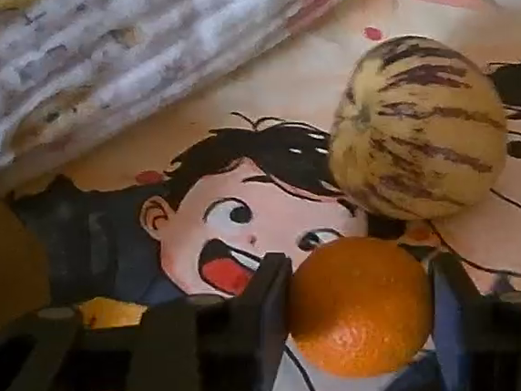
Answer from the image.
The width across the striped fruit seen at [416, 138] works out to 4.9 centimetres.
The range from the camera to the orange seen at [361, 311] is 13.4 centimetres.
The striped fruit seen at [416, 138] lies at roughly 17.7 centimetres from the camera.
